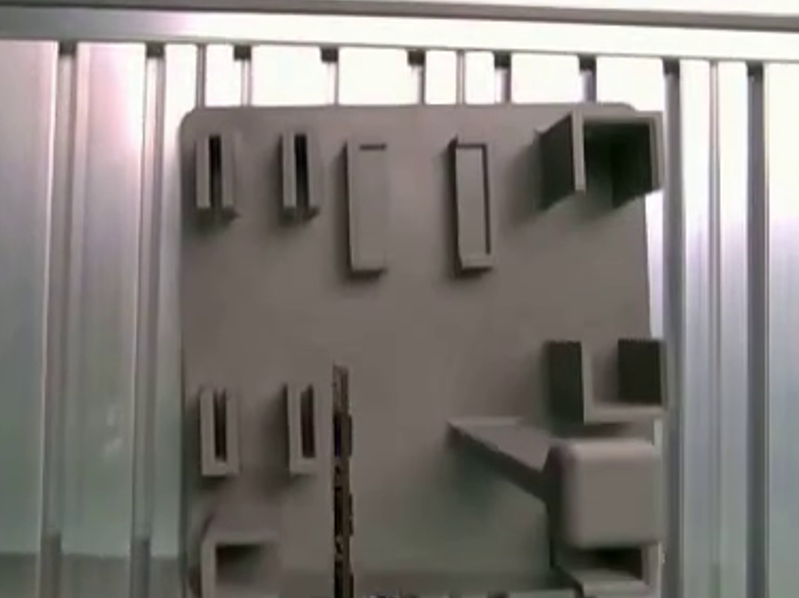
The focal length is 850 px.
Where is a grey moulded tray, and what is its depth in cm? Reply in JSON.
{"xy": [448, 252], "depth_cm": 37.3}
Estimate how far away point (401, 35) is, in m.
0.383
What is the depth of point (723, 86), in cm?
38.8
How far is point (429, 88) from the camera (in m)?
0.382
